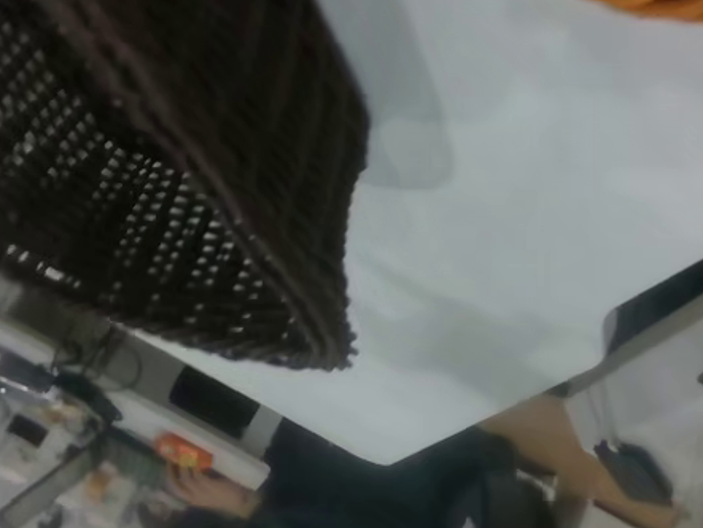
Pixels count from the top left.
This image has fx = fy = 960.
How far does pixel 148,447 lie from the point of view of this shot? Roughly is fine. approx. 121 centimetres
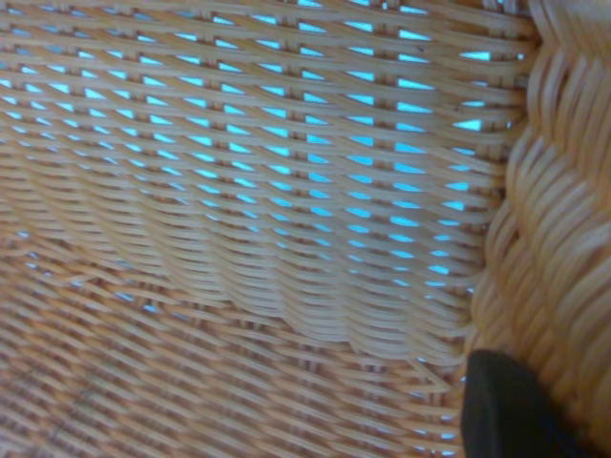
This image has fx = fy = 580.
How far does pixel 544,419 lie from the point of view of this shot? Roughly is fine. approx. 9 centimetres
